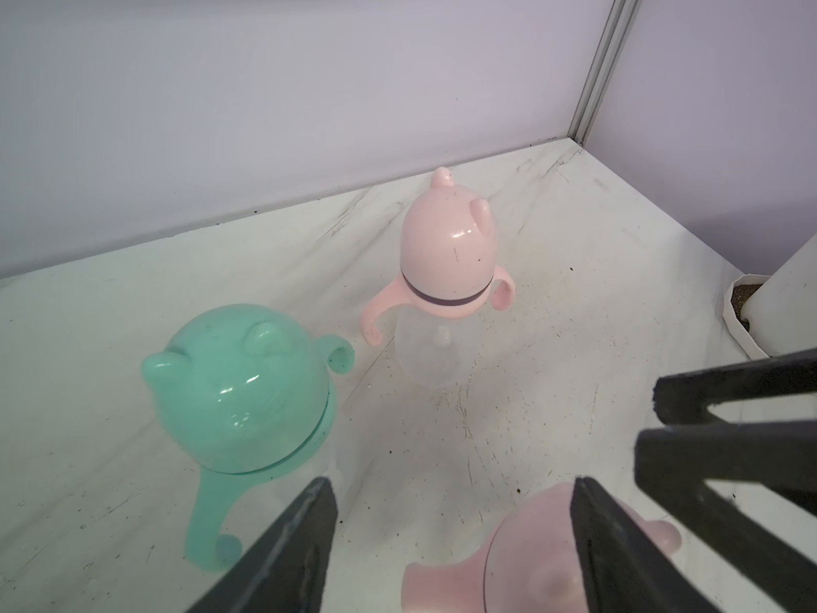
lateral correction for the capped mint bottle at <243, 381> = Left.
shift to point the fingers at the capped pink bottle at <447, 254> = 8 mm to the left / 19 mm up.
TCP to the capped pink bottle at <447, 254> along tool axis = 134 mm.
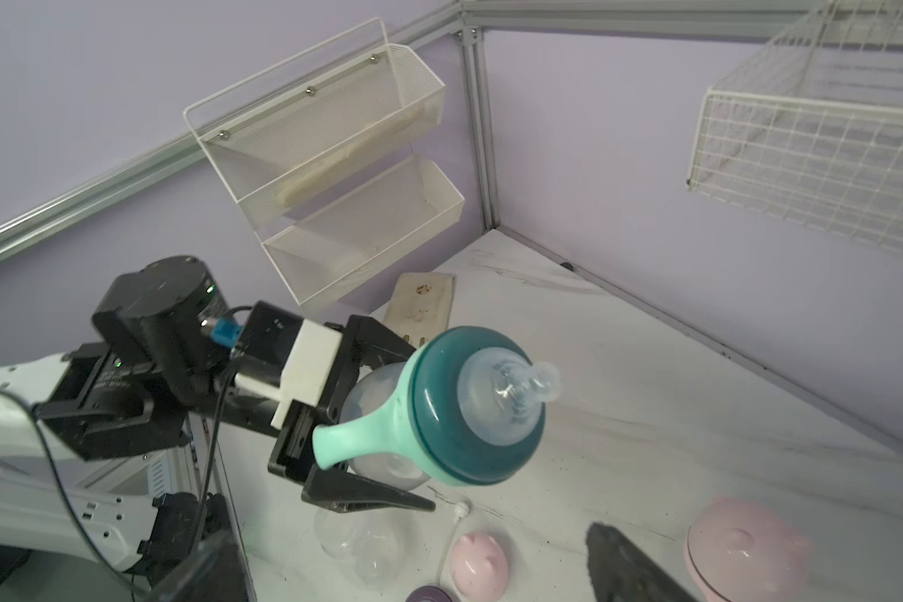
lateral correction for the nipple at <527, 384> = Right.
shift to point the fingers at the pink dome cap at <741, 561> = 235 mm to the right / 173 mm down.
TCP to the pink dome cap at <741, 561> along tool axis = 117 mm.
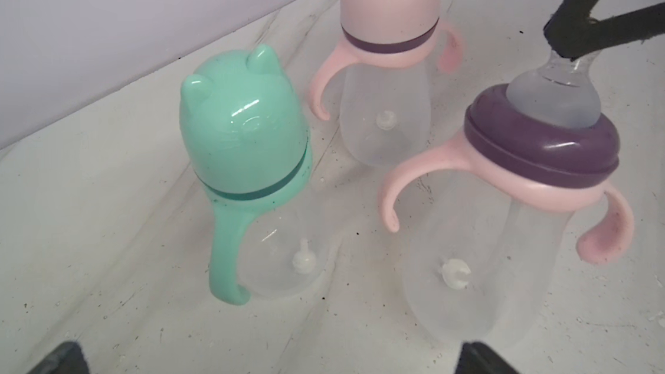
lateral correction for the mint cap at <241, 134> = Left.
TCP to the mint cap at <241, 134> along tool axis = 108 mm.
